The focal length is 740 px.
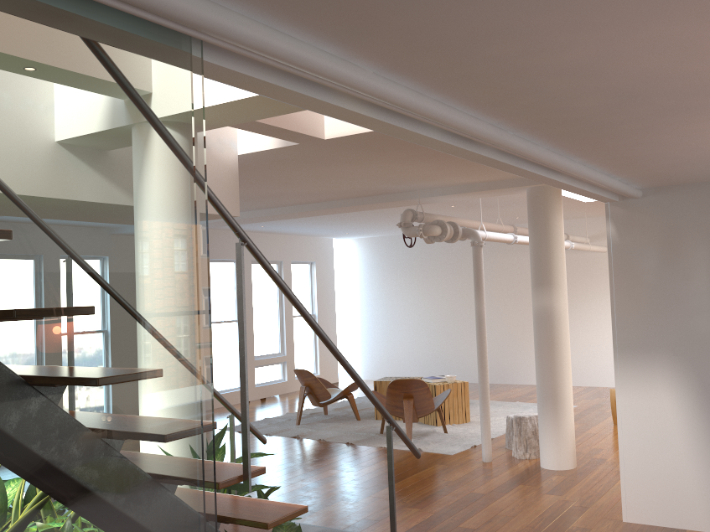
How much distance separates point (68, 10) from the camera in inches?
56.3

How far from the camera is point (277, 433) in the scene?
9230 millimetres

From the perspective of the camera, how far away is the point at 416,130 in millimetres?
2730

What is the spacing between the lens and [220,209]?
6.83 ft

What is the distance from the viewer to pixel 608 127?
123 inches

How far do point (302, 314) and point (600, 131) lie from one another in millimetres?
1650

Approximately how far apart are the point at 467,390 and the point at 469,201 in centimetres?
240

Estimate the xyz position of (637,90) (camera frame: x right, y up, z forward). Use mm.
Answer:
(977, 606, 2543)

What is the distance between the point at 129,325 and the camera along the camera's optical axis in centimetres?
151

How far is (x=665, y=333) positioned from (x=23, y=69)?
4.72 metres

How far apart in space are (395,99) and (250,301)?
34.1ft

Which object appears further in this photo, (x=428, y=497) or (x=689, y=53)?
(x=428, y=497)

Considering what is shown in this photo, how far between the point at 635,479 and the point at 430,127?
3.54 metres

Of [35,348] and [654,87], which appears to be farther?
[654,87]

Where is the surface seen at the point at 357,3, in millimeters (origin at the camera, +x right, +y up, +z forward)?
(6, 600, 1693)

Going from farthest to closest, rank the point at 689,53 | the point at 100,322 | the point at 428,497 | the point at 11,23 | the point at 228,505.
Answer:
the point at 428,497 → the point at 228,505 → the point at 689,53 → the point at 100,322 → the point at 11,23

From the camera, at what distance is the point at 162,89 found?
1.62 metres

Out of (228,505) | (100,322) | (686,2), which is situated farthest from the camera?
(228,505)

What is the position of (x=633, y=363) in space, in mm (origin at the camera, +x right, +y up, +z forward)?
(1963, -686, 5209)

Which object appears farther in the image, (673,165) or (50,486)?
(673,165)

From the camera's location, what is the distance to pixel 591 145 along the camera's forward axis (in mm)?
3511

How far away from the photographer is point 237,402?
12061 mm

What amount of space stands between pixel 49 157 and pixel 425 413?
7.38 meters
